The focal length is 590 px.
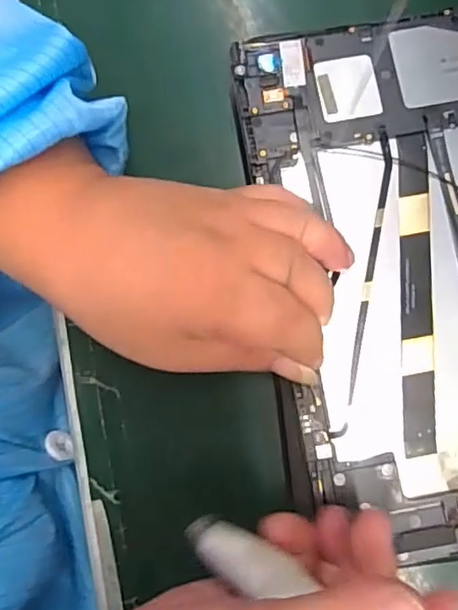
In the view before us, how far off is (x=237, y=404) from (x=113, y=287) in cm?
9.7

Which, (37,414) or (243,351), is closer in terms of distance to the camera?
(243,351)

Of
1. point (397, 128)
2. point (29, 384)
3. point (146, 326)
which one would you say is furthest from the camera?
point (29, 384)

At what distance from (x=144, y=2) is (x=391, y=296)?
212 mm

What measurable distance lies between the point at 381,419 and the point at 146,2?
253 millimetres

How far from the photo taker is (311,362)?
0.23 m

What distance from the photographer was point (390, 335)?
25.1 cm

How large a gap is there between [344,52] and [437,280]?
11.8cm

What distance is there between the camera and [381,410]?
24.6 cm

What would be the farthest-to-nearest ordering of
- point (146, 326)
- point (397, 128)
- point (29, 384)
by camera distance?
1. point (29, 384)
2. point (397, 128)
3. point (146, 326)

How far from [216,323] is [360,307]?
7.4cm

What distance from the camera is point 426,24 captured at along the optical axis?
275mm

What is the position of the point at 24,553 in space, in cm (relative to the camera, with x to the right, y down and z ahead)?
(-9.4, 11.7, 28.9)

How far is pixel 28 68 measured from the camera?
215 mm

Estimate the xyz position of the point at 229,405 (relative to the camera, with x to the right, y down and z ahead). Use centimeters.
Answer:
(0.2, 4.8, 28.4)

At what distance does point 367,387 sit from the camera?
249mm

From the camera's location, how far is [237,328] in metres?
0.22

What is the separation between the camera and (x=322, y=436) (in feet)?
0.81

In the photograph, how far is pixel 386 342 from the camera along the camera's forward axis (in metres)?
0.25

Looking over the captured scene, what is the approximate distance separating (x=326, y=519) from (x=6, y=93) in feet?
0.62

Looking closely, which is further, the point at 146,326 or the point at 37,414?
the point at 37,414

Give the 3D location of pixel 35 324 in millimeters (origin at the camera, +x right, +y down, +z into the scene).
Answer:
(-107, 11, 346)

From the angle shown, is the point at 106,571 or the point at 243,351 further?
the point at 106,571
